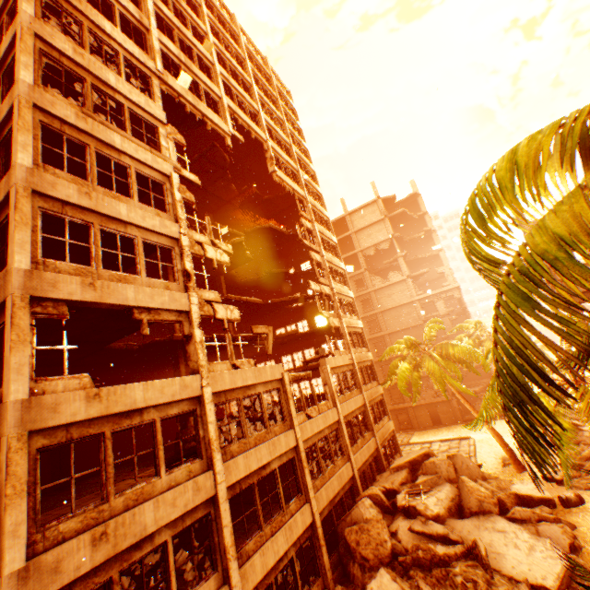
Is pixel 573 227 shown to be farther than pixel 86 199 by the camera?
No

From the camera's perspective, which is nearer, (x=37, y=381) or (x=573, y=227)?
(x=573, y=227)

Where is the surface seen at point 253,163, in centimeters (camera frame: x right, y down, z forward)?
(-366, -1145, 2572)

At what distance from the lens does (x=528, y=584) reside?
9.95 metres

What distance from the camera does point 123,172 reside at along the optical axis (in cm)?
1206

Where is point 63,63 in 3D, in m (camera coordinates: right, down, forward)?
(-7.90, -7.90, 10.05)

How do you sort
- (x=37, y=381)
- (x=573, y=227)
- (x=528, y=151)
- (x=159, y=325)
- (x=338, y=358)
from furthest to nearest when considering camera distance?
(x=159, y=325) → (x=338, y=358) → (x=37, y=381) → (x=528, y=151) → (x=573, y=227)

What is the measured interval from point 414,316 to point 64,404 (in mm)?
37741

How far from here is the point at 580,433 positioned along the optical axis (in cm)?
1958

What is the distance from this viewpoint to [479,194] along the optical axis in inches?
138

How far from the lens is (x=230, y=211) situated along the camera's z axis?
26.5 metres

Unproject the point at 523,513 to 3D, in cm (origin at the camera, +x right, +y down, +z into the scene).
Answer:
(1012, 971, 1309)

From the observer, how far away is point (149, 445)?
74.0ft

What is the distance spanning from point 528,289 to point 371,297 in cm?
3943

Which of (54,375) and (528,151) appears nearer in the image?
(528,151)

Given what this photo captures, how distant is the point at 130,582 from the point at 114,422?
6.98 metres

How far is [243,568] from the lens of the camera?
9.12 metres

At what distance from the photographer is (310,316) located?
30.6 m

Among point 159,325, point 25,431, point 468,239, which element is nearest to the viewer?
point 468,239

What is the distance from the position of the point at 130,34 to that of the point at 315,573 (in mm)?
26840

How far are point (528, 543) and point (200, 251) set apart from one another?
17.7 metres

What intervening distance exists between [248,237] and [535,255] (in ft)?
77.3

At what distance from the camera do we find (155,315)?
971cm
